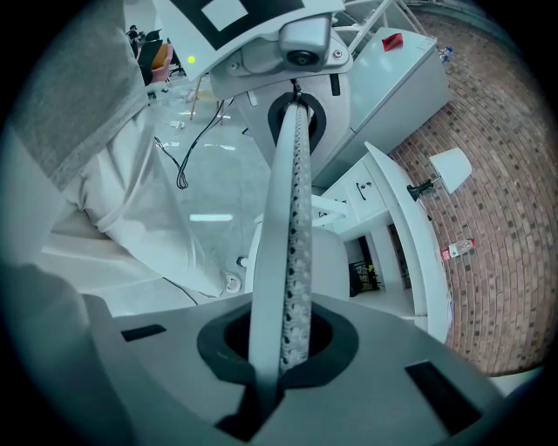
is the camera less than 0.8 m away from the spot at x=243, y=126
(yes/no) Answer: no
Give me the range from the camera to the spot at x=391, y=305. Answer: The camera sees the spot at x=391, y=305 at a depth of 0.549 m.
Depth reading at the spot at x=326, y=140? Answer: The depth of the spot at x=326, y=140 is 0.098 m.
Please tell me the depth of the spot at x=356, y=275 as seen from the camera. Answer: The distance between the lens and the spot at x=356, y=275 is 1.068 m.
